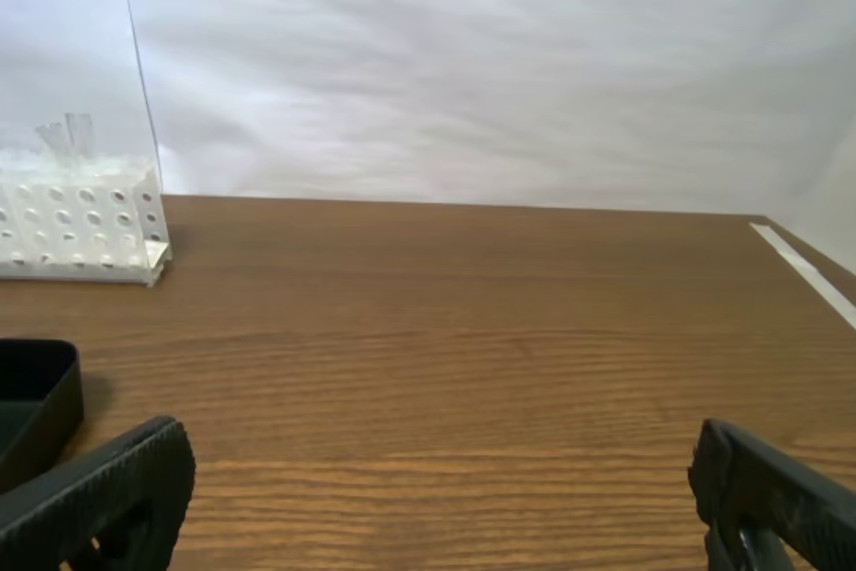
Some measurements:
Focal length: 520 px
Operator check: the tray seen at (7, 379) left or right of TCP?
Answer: Left, judging by the image.
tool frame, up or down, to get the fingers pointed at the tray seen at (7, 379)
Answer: It's down in the gripper's frame.
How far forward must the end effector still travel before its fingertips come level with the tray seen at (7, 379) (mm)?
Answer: It's 166mm.
